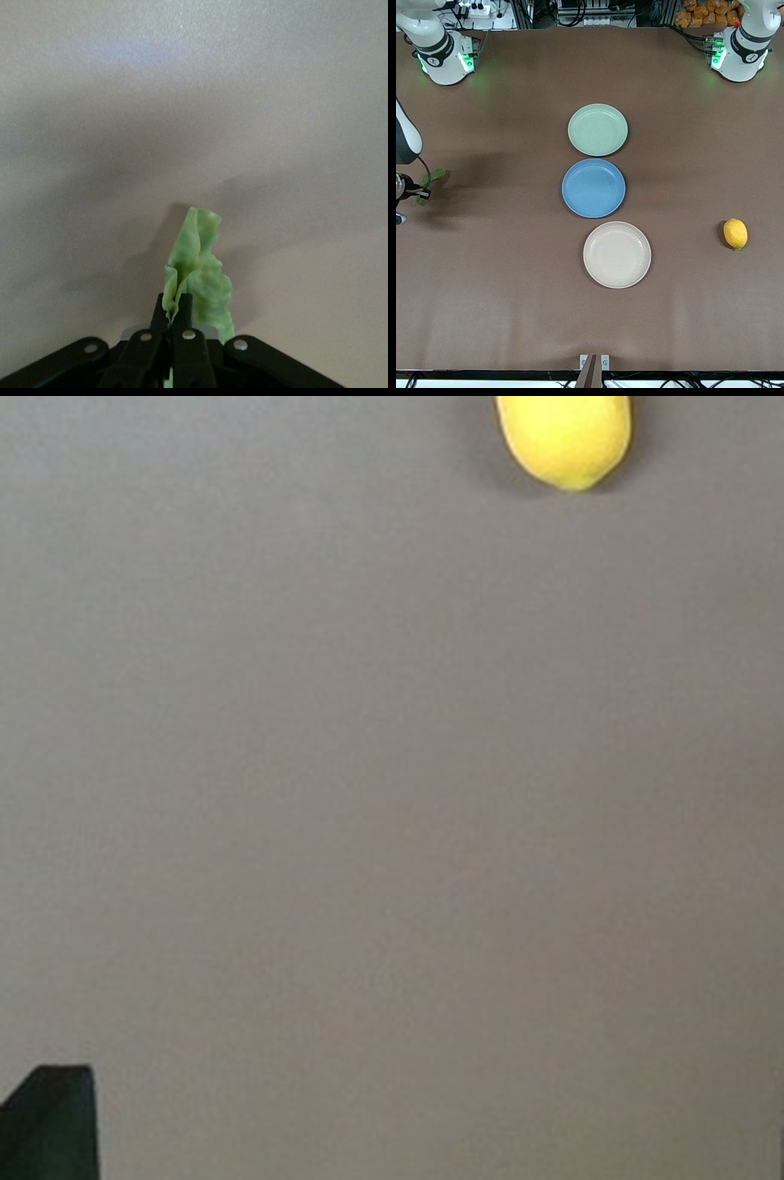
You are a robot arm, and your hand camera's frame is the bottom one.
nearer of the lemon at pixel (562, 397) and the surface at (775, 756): lemon at pixel (562, 397)
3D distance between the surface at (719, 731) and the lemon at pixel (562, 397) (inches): 7.9
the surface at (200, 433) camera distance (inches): 24.0
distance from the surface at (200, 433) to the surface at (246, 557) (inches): 2.7
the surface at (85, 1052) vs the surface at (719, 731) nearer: surface at (719, 731)
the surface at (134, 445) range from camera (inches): 24.3
